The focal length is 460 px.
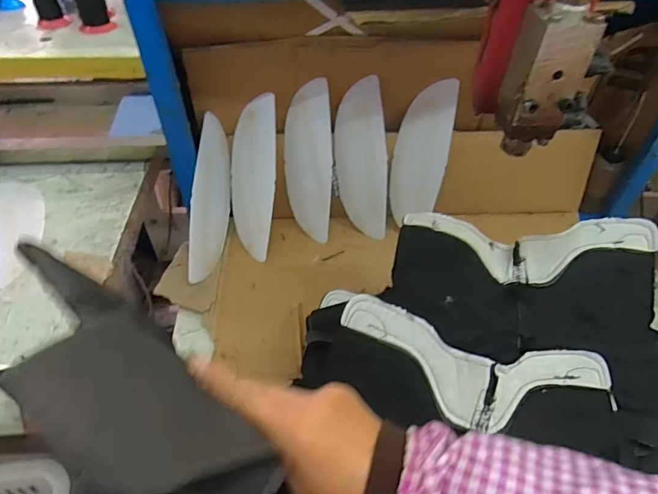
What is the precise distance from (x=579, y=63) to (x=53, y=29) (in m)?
0.97

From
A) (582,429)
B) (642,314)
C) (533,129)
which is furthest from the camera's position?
(642,314)

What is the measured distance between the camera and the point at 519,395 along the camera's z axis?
0.39 m

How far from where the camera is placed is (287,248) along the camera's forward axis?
652 millimetres

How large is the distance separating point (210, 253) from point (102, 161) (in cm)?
26.8

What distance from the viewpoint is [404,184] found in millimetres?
652

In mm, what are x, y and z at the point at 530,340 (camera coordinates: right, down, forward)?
(187, 87, 424)

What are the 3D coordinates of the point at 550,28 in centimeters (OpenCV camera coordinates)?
(12.6, -12.4, 25.8)

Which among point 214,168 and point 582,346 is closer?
point 582,346

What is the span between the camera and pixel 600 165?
68.5 centimetres

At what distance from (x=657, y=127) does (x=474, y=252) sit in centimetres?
34.5

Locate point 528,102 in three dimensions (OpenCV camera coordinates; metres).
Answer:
(0.125, -0.090, 0.285)

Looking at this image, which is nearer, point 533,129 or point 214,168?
point 533,129

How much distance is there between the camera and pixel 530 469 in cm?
26.2

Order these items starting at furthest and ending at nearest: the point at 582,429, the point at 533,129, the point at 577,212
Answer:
the point at 577,212 > the point at 582,429 > the point at 533,129

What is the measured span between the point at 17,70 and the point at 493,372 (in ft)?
3.00

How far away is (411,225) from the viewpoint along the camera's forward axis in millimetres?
502

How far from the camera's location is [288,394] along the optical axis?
0.29 metres

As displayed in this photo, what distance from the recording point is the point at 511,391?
1.254 feet

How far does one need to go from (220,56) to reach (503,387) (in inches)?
18.98

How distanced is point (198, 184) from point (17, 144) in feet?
1.09

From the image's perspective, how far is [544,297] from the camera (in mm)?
444

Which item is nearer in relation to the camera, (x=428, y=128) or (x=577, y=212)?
(x=428, y=128)
